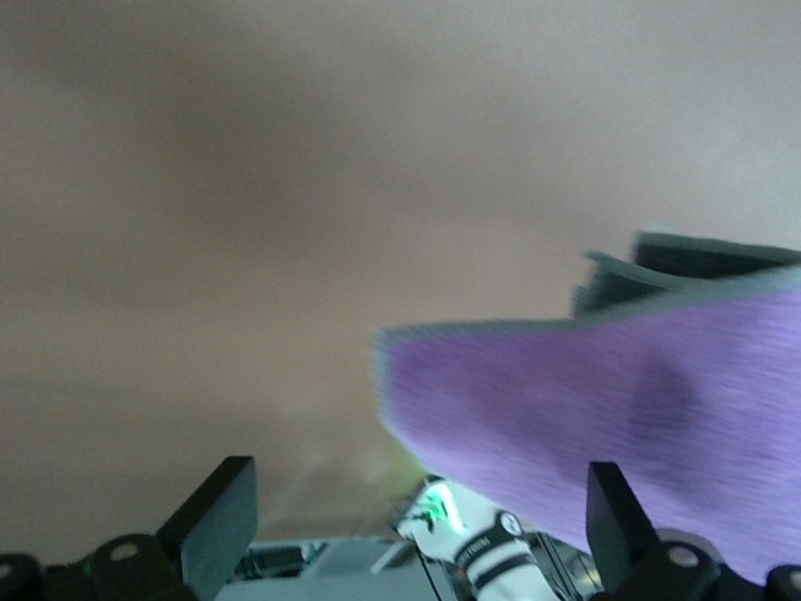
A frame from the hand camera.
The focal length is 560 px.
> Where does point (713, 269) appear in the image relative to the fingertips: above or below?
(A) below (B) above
(B) above
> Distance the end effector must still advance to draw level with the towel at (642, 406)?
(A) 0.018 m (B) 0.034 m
(A) 0.018 m
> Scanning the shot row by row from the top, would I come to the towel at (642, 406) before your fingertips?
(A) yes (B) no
(A) yes
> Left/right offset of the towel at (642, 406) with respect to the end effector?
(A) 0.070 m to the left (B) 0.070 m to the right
(B) 0.070 m to the right
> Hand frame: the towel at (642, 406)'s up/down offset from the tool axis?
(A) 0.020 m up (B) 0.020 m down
(A) 0.020 m up
